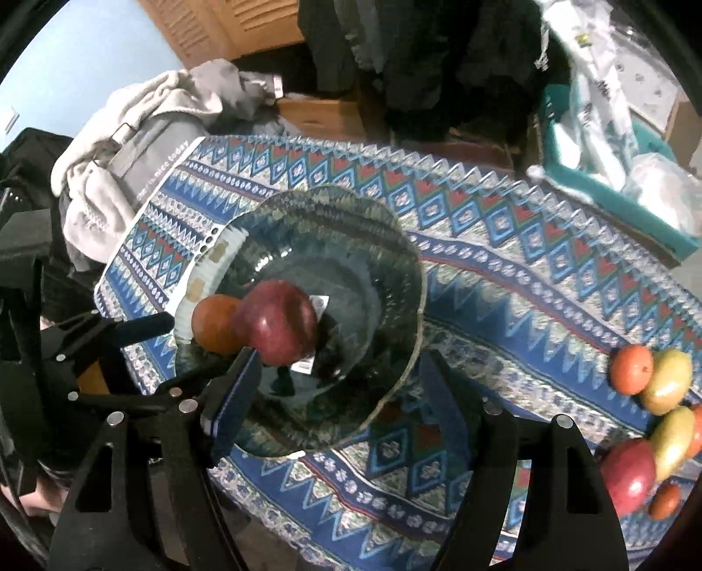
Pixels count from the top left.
Input: Determine whether pixel (136, 352) is positioned at a distance of less than 20 cm from the camera. Write 1 for yes and 0 for no.
Output: 0
Input: how about pixel (477, 192), is it farther than 40 cm from the camera
Write 1 for yes and 0 for no.
Output: 0
Input: Quick one: the orange @ (215, 325) or the bowl @ (333, 210), which is farther out from the camera?
Output: The bowl.
Input: How far does the camera sit from pixel (454, 199)?
Output: Approximately 24.5 cm.
